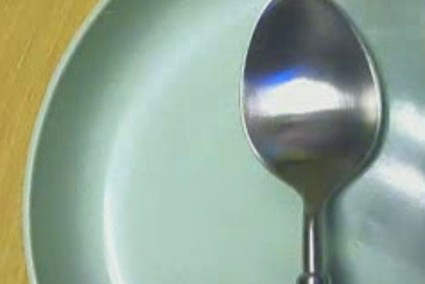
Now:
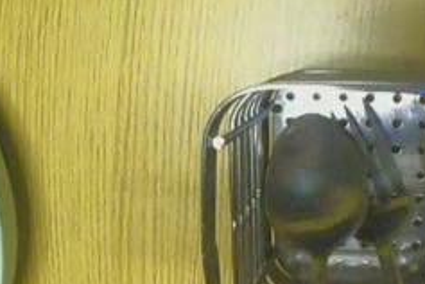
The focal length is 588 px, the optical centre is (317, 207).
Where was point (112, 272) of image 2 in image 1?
out of view
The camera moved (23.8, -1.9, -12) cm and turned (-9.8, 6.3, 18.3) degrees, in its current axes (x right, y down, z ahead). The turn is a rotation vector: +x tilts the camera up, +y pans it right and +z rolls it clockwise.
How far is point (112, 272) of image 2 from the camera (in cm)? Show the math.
Match in image 1: out of view, so can't triangulate
Depth by eye ≈ 28.3 cm
